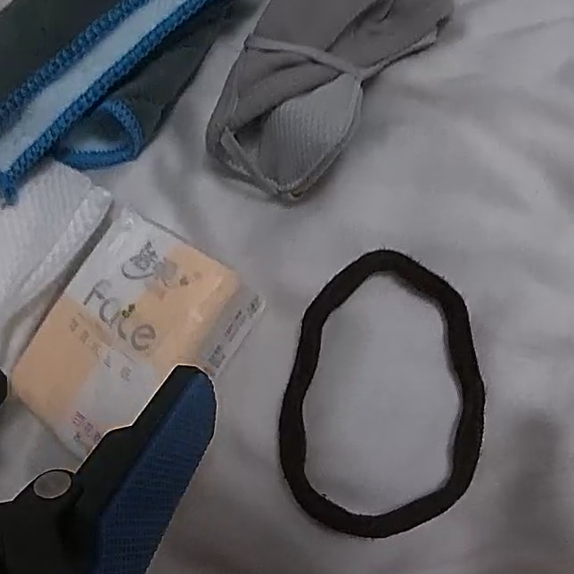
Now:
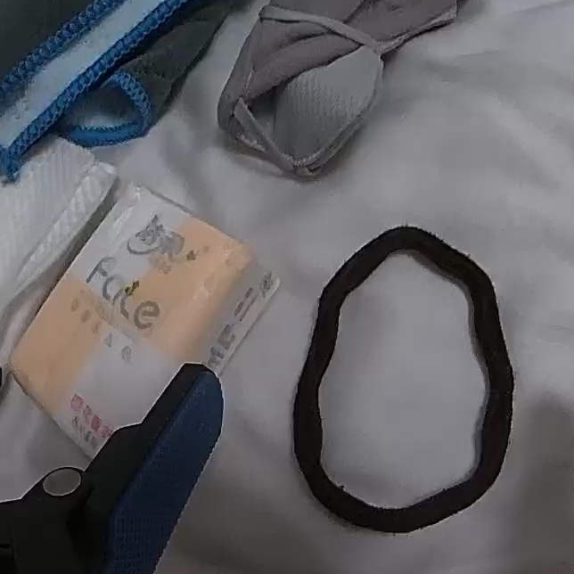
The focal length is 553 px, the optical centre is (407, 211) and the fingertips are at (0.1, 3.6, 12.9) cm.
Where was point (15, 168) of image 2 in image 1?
[13, 191]
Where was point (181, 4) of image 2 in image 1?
[169, 32]
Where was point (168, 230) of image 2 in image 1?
[161, 256]
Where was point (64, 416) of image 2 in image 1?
[66, 432]
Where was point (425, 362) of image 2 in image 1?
[402, 378]
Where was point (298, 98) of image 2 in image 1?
[281, 126]
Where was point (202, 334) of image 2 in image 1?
[196, 355]
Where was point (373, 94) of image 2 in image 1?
[353, 121]
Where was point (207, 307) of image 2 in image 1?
[200, 331]
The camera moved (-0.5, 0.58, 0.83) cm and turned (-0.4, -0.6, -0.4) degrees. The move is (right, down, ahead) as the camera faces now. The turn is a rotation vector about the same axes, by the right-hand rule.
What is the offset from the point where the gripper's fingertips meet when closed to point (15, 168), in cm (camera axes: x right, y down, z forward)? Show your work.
Same point in image 1: (13, 191)
Lens distortion: too large to triangulate
Estimated depth: about 16.1 cm
Right of the camera: about -14.1 cm
Down from the camera: about -1.5 cm
From the fingertips = (right, down, depth) - fingertips = (-14.1, -1.5, 16.1) - (0.1, 3.6, 12.9) = (-14.2, -5.1, 3.2) cm
Between the fingers? no
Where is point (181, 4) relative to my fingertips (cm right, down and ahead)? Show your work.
Same point in image 1: (169, 32)
Lens distortion: too large to triangulate
Estimated depth: about 18.0 cm
Right of the camera: about -8.3 cm
Down from the camera: about -7.6 cm
From the fingertips = (right, down, depth) - fingertips = (-8.3, -7.6, 18.0) - (0.1, 3.6, 12.9) = (-8.4, -11.2, 5.1) cm
Between the fingers? no
